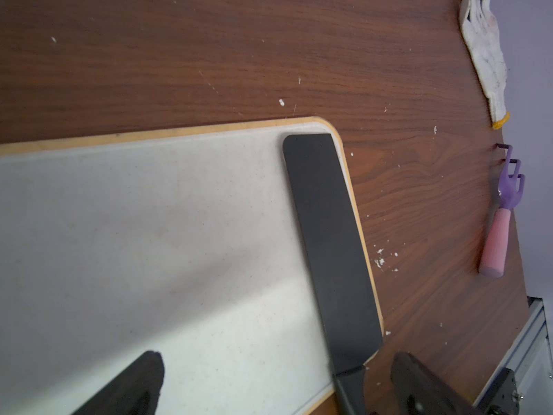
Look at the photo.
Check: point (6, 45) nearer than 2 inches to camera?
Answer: No
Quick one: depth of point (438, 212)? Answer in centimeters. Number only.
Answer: 28.3
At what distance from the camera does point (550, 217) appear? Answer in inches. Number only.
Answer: 16.2
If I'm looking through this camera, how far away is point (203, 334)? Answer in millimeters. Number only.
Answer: 135
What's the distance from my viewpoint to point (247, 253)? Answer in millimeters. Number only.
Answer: 154
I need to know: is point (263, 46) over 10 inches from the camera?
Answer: No
